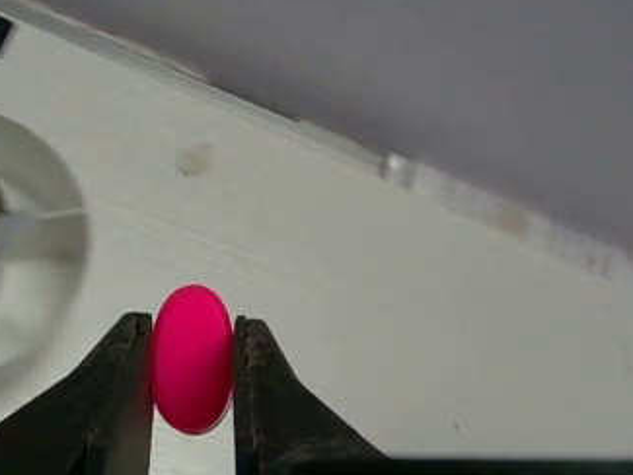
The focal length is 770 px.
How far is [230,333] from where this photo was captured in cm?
13.2

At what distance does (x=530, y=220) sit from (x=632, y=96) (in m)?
0.159

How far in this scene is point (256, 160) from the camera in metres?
0.567

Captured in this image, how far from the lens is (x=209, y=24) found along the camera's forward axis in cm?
54.5

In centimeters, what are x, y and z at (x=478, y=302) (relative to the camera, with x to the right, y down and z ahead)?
(12.2, 5.0, 60.3)

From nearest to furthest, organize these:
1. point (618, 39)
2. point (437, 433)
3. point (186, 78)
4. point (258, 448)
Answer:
point (258, 448) < point (618, 39) < point (437, 433) < point (186, 78)

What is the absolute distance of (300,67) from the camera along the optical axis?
568mm

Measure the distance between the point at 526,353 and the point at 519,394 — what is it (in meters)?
0.034

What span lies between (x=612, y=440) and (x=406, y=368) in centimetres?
18.0

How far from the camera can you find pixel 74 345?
0.463m

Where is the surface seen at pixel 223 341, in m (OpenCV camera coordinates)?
(-0.016, 0.018, 0.130)

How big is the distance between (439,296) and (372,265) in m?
0.057

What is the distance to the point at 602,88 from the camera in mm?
528

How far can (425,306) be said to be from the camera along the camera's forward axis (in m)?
0.581

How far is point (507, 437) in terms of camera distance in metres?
0.571

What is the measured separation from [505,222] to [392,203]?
0.108 m

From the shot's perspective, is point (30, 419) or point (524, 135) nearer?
point (30, 419)

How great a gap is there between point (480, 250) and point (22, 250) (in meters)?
0.357

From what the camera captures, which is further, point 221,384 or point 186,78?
point 186,78

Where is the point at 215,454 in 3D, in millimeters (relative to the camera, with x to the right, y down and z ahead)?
(-11, 23, 80)

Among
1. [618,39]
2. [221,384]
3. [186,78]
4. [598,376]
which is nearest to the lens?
[221,384]

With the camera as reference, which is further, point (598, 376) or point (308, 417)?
point (598, 376)

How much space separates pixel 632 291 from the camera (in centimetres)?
67.3
